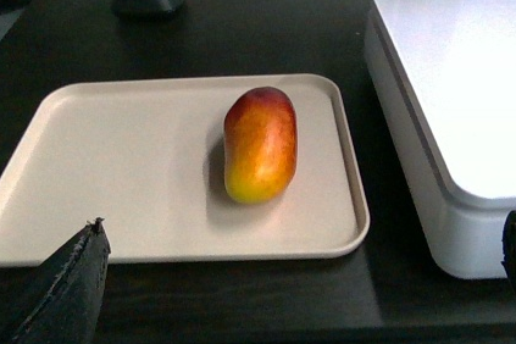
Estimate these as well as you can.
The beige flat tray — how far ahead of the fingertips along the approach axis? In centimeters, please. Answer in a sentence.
Measured along the approach axis, the fingertips are short of the beige flat tray by 27.7 centimetres.
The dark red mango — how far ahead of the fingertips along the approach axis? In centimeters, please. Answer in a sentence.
Measured along the approach axis, the fingertips are short of the dark red mango by 23.7 centimetres.
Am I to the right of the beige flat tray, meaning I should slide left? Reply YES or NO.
YES
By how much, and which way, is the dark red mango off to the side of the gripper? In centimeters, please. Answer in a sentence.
The left/right displacement of the dark red mango relative to the tool tip is 0.7 centimetres left.
